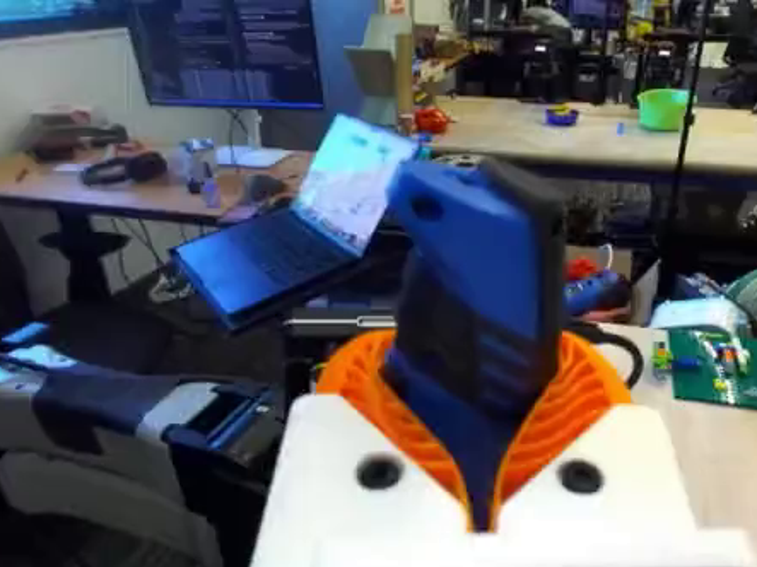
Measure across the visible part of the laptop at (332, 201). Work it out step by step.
Physical size ≈ 43.5 cm
Opposite edges: (208, 303), (409, 140)
Apparent size = √((409 - 208)² + (303 - 140)²) = 259 px
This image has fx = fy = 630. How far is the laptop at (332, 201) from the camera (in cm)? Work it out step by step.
Depth = focal length · physical size / apparent size = 630 · 43.5 / 259 = 105.8 cm
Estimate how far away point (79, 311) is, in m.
1.824
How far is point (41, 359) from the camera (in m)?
0.442
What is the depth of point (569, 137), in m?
2.607
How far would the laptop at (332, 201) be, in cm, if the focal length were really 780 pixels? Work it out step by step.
Depth = focal length · physical size / apparent size = 780 · 43.5 / 259 = 131.0 cm
